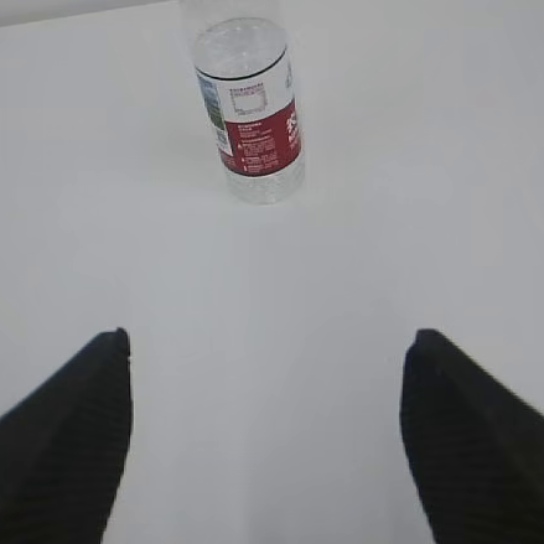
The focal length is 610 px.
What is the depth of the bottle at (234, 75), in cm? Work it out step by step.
True span ≈ 5.8 cm
Edge pixels: (200, 83), (289, 63)
Span in pixels = √((289 − 200)² + (83 − 63)²) = 91 px
Distance from the camera = focal length × true span / span in pixels = 610 × 5.8 / 91 = 38.9 cm
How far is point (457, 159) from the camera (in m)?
0.470
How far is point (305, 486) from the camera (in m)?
0.340
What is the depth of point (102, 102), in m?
0.568
